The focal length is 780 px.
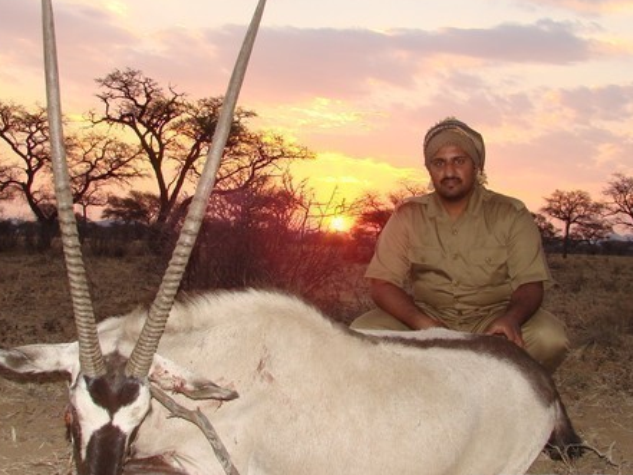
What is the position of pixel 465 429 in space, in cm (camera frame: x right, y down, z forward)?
(65, 84, 345)

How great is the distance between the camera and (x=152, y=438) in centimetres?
329

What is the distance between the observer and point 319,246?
368 inches

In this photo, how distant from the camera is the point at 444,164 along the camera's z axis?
5.03 metres

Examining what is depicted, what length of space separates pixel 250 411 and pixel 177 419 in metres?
0.31

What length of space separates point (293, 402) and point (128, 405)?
738 mm

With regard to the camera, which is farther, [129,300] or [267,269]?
[129,300]

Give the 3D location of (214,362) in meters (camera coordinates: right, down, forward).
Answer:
(-0.43, 0.53, 3.33)

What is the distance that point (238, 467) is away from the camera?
3.29 meters

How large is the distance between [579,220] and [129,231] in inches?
1183

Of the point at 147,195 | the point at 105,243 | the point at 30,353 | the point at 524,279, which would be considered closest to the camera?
the point at 30,353

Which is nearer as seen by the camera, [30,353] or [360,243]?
[30,353]

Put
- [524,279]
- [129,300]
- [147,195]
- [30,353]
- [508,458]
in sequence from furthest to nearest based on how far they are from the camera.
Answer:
[147,195]
[129,300]
[524,279]
[508,458]
[30,353]

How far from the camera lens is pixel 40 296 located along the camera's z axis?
11.7m

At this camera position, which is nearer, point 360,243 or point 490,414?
point 490,414

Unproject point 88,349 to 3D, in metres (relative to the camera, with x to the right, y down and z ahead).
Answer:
(-0.84, 0.41, 2.87)

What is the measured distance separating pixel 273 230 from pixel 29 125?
2345 centimetres

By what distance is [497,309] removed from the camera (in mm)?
5083

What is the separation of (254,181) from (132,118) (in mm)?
19076

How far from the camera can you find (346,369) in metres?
3.40

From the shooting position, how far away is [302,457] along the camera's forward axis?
3254mm

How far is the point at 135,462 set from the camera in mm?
3280

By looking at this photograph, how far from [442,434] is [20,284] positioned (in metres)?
11.8
